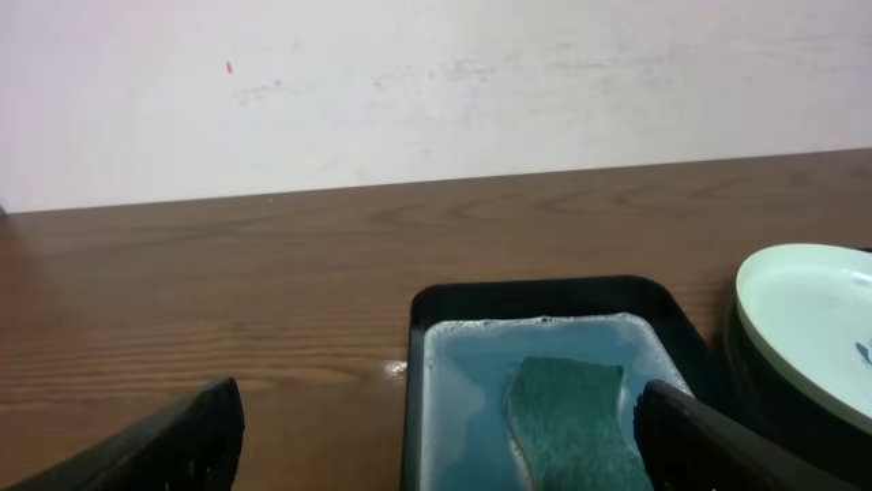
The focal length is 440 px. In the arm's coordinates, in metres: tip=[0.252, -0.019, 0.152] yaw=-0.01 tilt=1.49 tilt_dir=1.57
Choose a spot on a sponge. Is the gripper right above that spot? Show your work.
Sponge: at (572, 418)
Where the gripper would land: below the picture
Gap right in the picture ≈ 0.072 m
Gap up in the picture ≈ 0.104 m
Picture right, in the arm's axes = (cos(yaw), sin(yaw)) = (cos(-0.01), sin(-0.01)) = (1.000, -0.010)
Picture up, in the arm's axes = (-sin(yaw), cos(yaw)) = (0.010, 1.000)
Move = gap right * picture right + gap up * picture up = 0.072 * (1.000, -0.010) + 0.104 * (0.010, 1.000) = (0.073, 0.103) m
Target = tip + move = (0.252, -0.019) + (0.073, 0.103) = (0.325, 0.084) m
Length of the move = sqrt(0.073^2 + 0.103^2) = 0.126 m
Lined up (within 0.02 m)? 0.126 >= 0.02, so no
